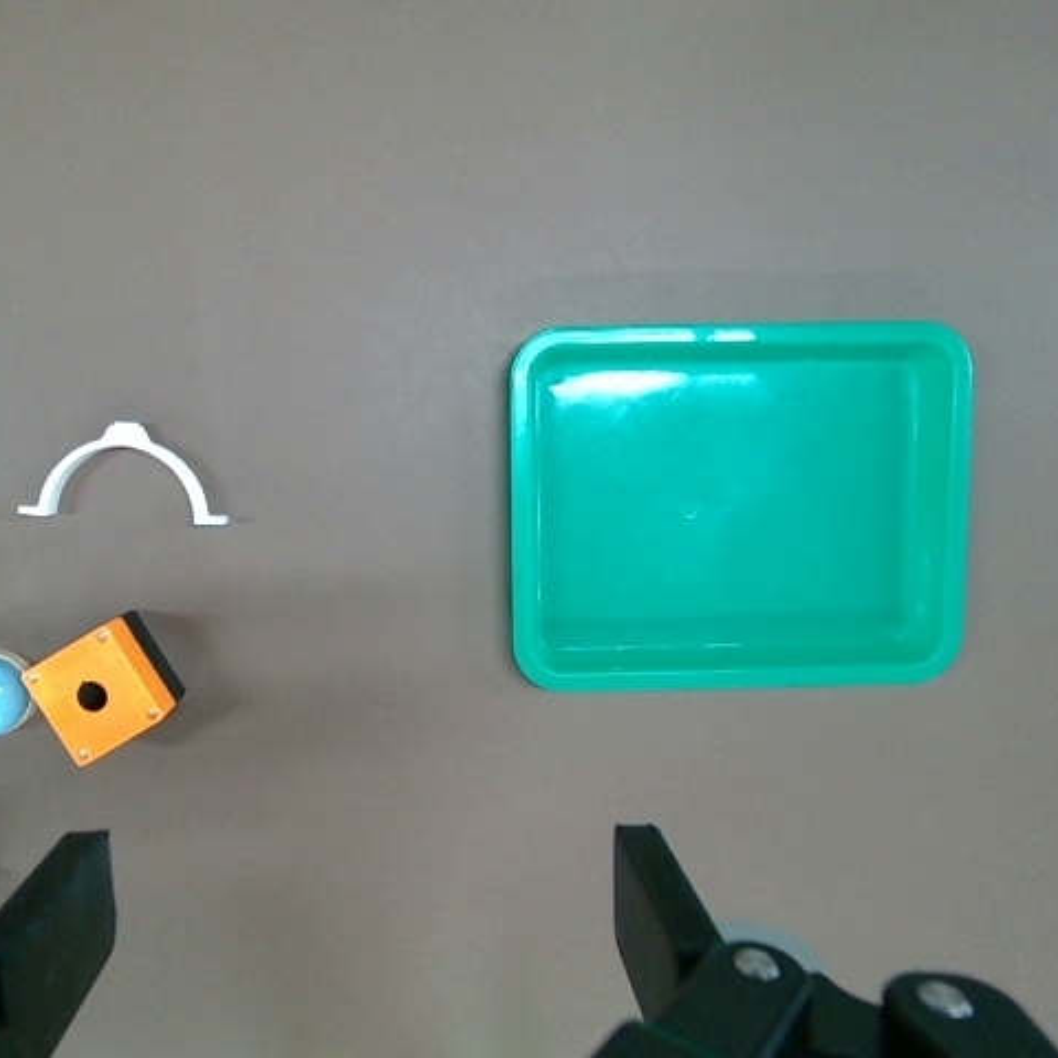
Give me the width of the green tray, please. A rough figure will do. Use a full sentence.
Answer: The span of the green tray from edge to edge is 0.33 meters.
